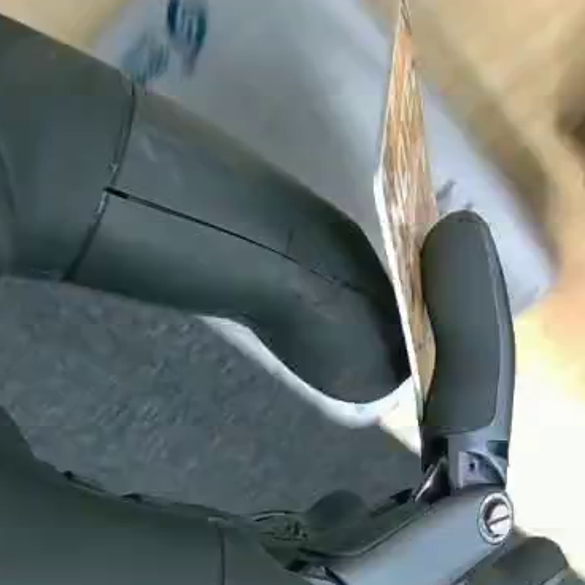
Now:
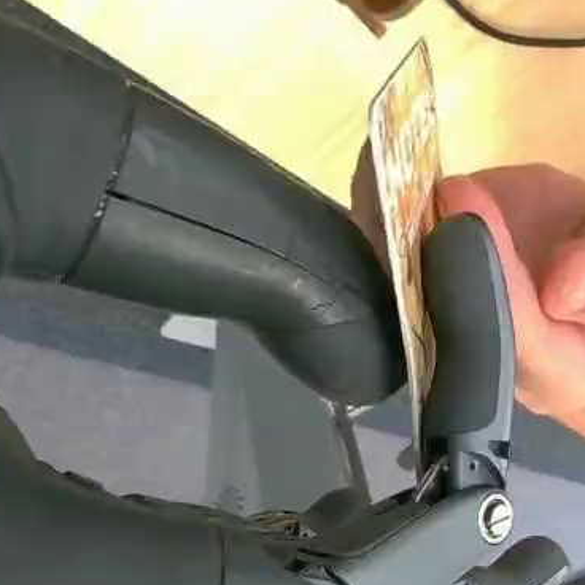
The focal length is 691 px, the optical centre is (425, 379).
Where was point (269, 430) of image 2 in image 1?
out of view
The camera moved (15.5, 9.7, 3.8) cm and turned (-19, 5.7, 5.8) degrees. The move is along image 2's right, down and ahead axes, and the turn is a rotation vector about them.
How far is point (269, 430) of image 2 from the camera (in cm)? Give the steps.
Same point in image 1: out of view, so can't triangulate
Depth by eye ≈ 133.9 cm
